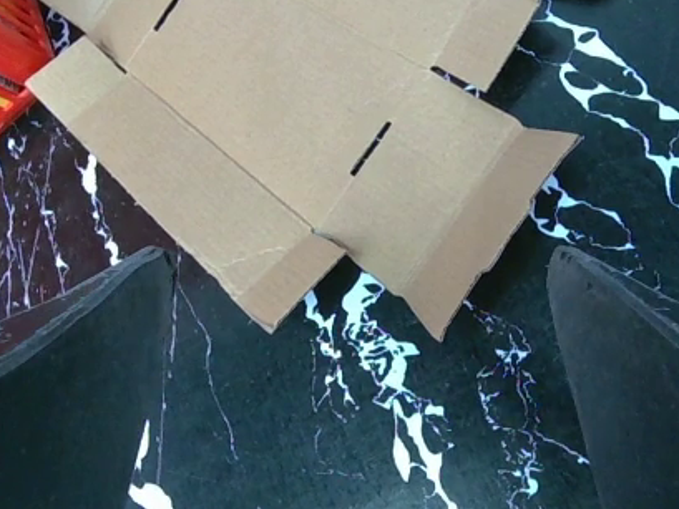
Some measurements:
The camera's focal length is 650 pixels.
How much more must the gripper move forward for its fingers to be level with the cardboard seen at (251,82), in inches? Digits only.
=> 7.2
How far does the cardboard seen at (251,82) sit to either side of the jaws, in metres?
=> left 0.060
